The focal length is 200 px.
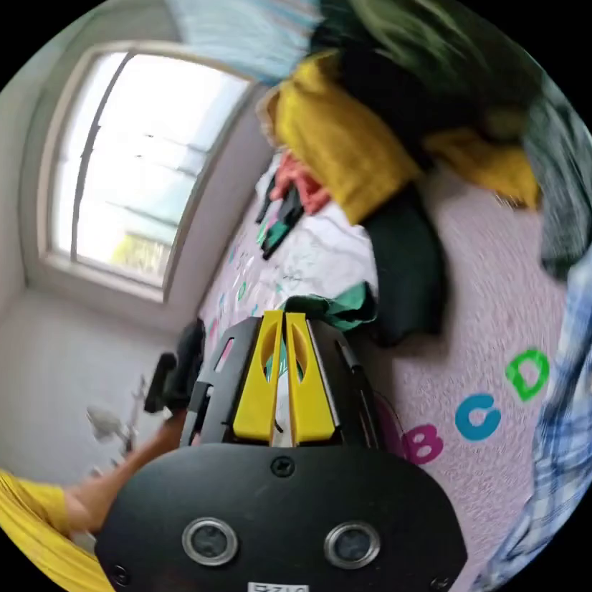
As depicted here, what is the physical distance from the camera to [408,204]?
0.260 meters

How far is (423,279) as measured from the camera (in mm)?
218

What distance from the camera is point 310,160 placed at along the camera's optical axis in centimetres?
31.3

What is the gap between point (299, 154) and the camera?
32.1cm

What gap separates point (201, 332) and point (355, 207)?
121.2cm

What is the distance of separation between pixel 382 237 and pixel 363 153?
12.6cm

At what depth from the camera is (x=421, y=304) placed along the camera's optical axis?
220 millimetres

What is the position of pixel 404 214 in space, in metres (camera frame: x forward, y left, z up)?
(0.262, -0.162, 0.121)

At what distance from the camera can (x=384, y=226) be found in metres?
0.287

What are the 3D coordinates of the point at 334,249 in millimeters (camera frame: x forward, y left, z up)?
(424, -83, 101)

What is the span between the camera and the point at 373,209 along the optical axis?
0.961ft

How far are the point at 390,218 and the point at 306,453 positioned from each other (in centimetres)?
32.0

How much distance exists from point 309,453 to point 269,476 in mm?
13

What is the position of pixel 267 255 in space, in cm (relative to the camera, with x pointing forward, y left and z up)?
(73.1, 10.4, 15.1)

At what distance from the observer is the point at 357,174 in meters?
0.258

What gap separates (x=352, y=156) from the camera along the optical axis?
9.45 inches
